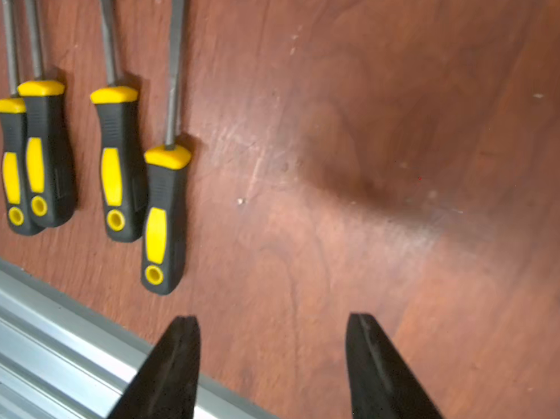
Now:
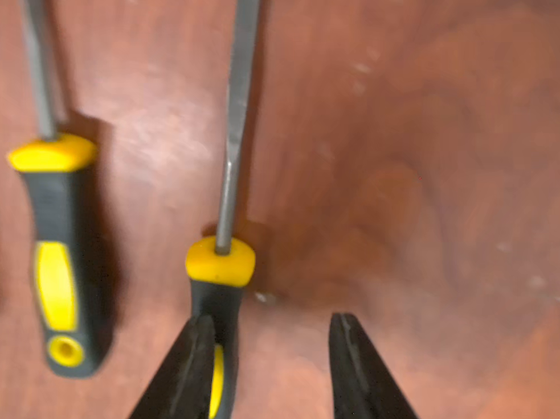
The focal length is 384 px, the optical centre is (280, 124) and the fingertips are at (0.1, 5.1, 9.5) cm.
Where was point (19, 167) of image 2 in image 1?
[94, 101]
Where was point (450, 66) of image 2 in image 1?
[350, 33]
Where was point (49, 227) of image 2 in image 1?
[110, 139]
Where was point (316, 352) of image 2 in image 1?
[278, 247]
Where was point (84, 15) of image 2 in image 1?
[133, 13]
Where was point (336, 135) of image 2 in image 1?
[281, 84]
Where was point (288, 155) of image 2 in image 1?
[251, 99]
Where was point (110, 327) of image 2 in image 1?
[144, 206]
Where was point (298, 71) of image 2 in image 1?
[255, 42]
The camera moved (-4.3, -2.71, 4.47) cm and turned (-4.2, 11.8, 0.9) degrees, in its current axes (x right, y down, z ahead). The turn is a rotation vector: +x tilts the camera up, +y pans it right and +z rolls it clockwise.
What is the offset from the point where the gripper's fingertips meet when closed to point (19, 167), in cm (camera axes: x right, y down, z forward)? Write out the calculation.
In image 1: (94, 101)
Lens distortion: small
Corrected for the turn = (94, 101) rotated by (4.2, -11.8, -0.9) degrees = (-19, 71)
Disparity in y = 71 - 167 = -96 px
Pixels from centre = 71 - 124 = -53 px
Depth = (focal length * move down - pixels from centre * move ahead) / disparity = (384 * (-2.71) - (-53) * 4.47) / (-96) = (-1040.64 - (-236.91)) / (-96) = -803.73 / (-96) = 8.4 cm
Right of the camera = (x - centre x) * depth / focal length = (19 - 280) * 8.4 / 384 = -5.7 cm
Down from the camera = (y - centre y) * depth / focal length = (167 - 124) * 8.4 / 384 = 0.9 cm
From the fingertips = (right, down, depth) - fingertips = (-5.7, 0.9, 8.4) - (0.1, 5.1, 9.5) = (-5.8, -4.2, -1.1) cm
Would closing now pinch that exact spot? no
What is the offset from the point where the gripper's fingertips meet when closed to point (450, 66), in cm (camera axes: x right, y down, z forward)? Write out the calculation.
In image 1: (350, 33)
Lens distortion: small
Corrected for the turn = (350, 33) rotated by (4.2, -11.8, -0.9) degrees = (269, 4)
Disparity in x = 269 - 450 = -181 px
Pixels from centre = 269 - 280 = -11 px
Depth = (focal length * move right - pixels from centre * move ahead) / disparity = (384 * (-4.3) - (-11) * 4.47) / (-181) = (-1651.2 - (-49.17)) / (-181) = -1602.03 / (-181) = 8.9 cm
Right of the camera = (x - centre x) * depth / focal length = (450 - 280) * 8.9 / 384 = 3.9 cm
Down from the camera = (y - centre y) * depth / focal length = (66 - 124) * 8.9 / 384 = -1.3 cm
From the fingertips = (right, down, depth) - fingertips = (3.9, -1.3, 8.9) - (0.1, 5.1, 9.5) = (3.8, -6.4, -0.6) cm
Would closing now pinch that exact spot? no
